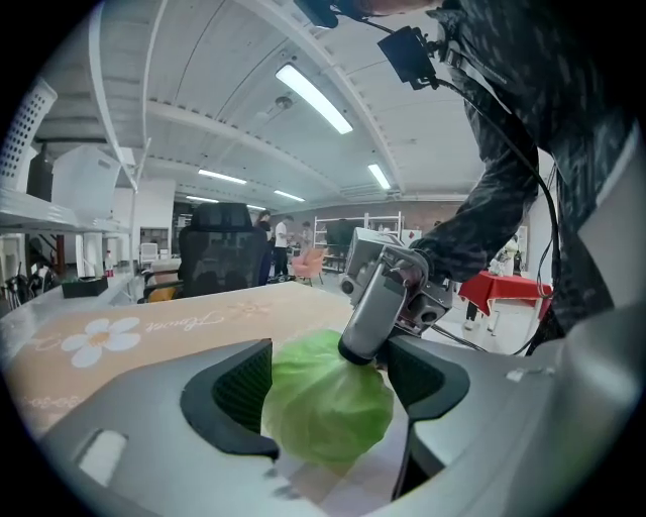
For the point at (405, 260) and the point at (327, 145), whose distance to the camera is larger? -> point at (327, 145)
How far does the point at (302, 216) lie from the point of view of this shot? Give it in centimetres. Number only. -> 517.9
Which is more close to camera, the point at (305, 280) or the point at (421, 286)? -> point at (421, 286)
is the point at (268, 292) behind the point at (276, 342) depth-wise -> yes
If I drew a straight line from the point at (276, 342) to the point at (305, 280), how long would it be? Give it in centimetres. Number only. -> 347.3
